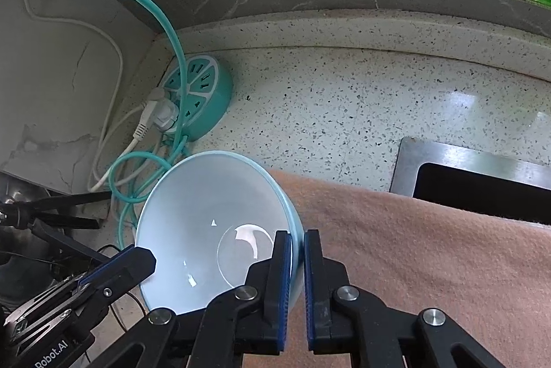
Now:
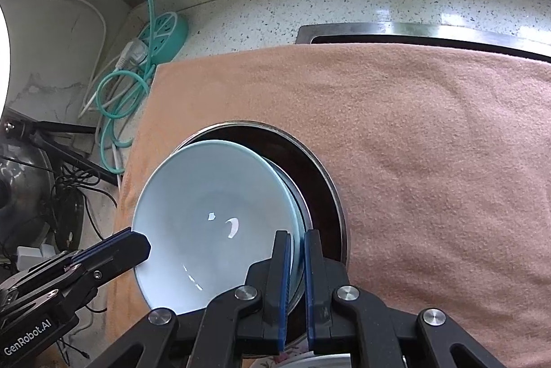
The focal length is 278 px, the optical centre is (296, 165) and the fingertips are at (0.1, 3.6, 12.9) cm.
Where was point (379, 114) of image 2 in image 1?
[496, 326]
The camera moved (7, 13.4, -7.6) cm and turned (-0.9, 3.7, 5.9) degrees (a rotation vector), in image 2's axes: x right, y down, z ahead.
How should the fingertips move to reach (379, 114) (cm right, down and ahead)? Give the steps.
Match in image 1: (496, 326)
Lens distortion: too large to triangulate
Depth ≈ 21.2 cm
Right of the camera ≈ 6.6 cm
Down from the camera ≈ -4.1 cm
Offset = (right, down, depth) - fingertips = (6.6, -4.1, 21.2) - (0.1, 3.6, 12.9) = (6.5, -7.7, 8.3) cm
Would the fingertips close on that exact spot? no
